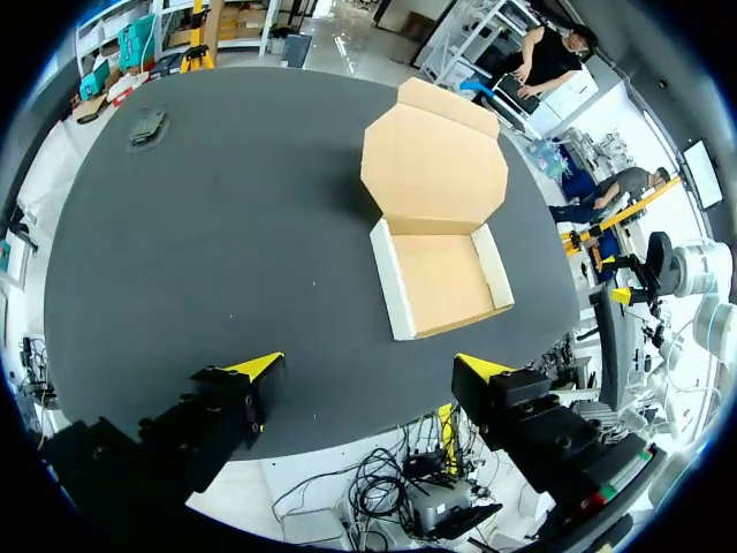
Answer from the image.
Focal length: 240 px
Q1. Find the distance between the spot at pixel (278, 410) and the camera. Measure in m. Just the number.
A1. 0.205

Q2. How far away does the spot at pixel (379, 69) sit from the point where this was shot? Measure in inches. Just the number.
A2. 80.9

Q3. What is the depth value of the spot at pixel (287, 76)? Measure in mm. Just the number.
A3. 375

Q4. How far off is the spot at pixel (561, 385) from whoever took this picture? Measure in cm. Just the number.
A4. 125.4

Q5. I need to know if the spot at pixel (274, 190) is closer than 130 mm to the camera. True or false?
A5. false

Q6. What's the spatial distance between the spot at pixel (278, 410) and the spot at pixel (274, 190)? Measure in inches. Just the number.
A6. 10.2

